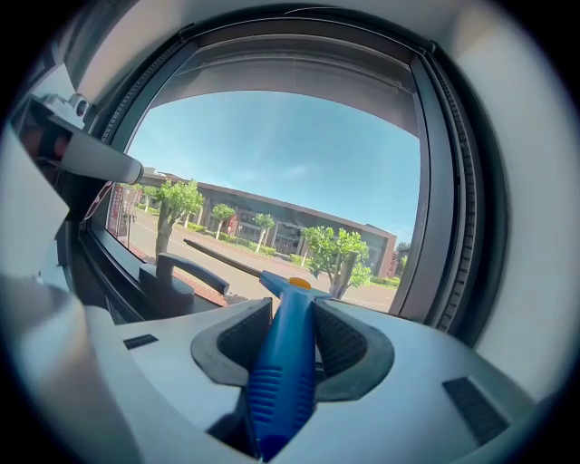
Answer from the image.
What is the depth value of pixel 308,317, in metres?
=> 0.095 metres.
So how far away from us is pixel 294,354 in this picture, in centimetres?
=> 6.7 centimetres.
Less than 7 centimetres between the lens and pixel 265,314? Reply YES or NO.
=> NO.
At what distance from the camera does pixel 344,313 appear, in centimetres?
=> 7.6 centimetres.
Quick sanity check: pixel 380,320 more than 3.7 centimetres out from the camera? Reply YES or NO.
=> YES.
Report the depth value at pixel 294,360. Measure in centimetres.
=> 6.4 centimetres.
